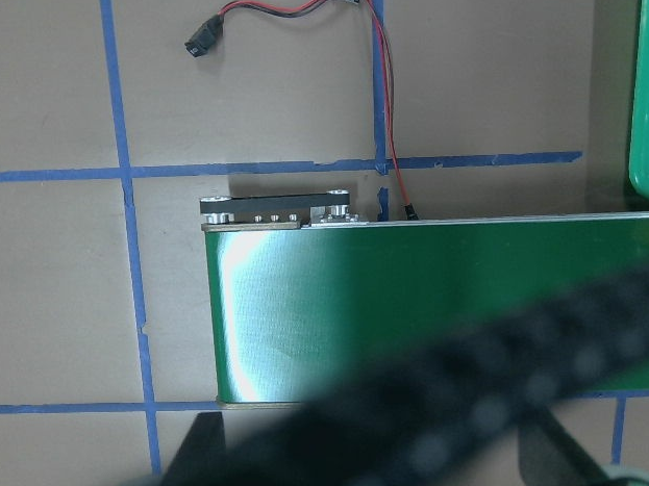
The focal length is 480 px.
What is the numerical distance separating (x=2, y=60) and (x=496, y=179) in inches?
18.35

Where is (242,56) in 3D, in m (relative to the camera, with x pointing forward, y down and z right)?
(0.436, -0.167, -0.074)

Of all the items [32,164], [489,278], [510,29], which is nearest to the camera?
[489,278]

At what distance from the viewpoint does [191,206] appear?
461 mm

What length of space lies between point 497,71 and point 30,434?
23.27 inches

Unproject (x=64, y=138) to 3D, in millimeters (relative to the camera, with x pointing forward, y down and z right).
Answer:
(452, -97, -243)

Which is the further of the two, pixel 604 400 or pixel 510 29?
pixel 604 400

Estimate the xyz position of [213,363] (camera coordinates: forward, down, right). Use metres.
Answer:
(0.489, 0.122, -0.113)

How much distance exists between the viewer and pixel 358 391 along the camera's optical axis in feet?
0.591

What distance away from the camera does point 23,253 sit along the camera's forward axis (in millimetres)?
473

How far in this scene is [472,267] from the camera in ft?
1.290

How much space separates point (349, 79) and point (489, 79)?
12.6 cm

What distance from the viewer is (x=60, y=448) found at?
20.10 inches

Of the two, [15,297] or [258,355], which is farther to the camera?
[15,297]

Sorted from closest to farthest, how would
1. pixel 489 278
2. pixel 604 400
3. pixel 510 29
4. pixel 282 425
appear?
pixel 282 425 → pixel 489 278 → pixel 510 29 → pixel 604 400

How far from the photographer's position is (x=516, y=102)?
0.439 m

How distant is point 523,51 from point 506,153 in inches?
3.55

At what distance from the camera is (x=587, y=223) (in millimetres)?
386

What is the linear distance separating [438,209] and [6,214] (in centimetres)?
41.3

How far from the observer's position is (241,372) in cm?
41.5

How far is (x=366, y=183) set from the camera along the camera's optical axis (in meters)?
0.454

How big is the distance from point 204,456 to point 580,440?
19.57 inches
